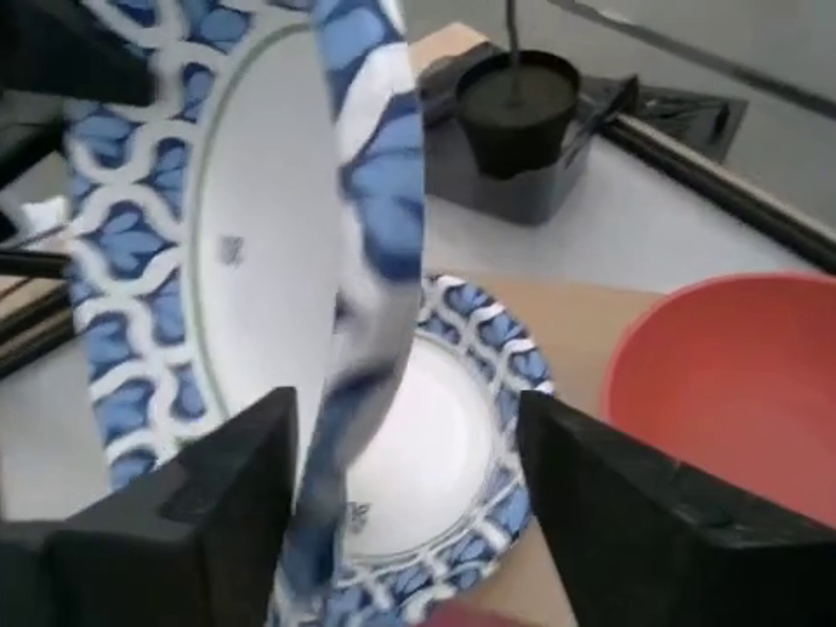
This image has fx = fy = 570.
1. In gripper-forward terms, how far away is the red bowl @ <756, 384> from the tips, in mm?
approx. 145 mm
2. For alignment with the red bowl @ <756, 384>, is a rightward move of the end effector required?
yep
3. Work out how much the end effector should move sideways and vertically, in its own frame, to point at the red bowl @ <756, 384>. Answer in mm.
182 mm right, 69 mm down
